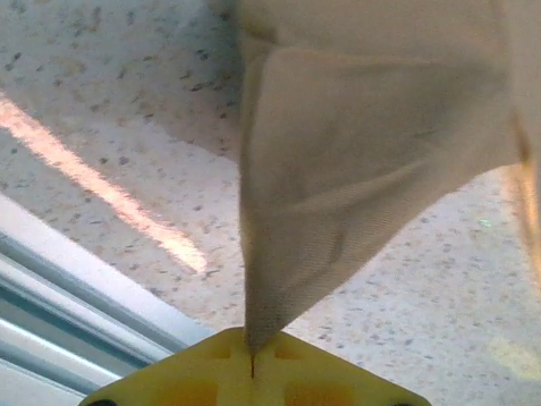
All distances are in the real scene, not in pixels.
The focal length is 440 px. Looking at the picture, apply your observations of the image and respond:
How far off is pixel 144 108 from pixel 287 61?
50mm

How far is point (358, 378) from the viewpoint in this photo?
72 millimetres

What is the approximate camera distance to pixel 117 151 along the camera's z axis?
0.484 feet

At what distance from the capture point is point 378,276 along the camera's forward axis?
0.744 feet

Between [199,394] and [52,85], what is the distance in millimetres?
104

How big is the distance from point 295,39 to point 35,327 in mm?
153

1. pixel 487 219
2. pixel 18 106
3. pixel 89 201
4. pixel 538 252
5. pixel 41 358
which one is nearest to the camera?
pixel 18 106

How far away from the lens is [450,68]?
0.175 metres

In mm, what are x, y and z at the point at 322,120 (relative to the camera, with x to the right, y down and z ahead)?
(19, -30, 160)

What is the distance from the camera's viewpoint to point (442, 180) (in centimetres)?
20.0

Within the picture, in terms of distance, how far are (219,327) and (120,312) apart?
4.6cm

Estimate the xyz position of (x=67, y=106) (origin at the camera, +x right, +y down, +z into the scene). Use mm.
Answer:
(-64, -31, 135)

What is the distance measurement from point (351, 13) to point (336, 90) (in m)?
0.026

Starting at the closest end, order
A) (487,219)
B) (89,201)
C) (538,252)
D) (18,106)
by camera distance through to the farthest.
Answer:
(18,106) → (89,201) → (487,219) → (538,252)

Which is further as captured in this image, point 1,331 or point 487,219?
point 487,219

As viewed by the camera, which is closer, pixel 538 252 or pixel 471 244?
pixel 471 244

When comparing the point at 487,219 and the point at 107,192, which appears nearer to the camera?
the point at 107,192

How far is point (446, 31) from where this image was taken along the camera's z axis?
0.167 metres

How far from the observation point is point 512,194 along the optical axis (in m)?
0.228

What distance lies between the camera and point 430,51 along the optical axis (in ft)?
0.552

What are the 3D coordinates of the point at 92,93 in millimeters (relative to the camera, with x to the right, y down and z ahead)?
(-56, -35, 135)

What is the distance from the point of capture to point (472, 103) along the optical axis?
186mm
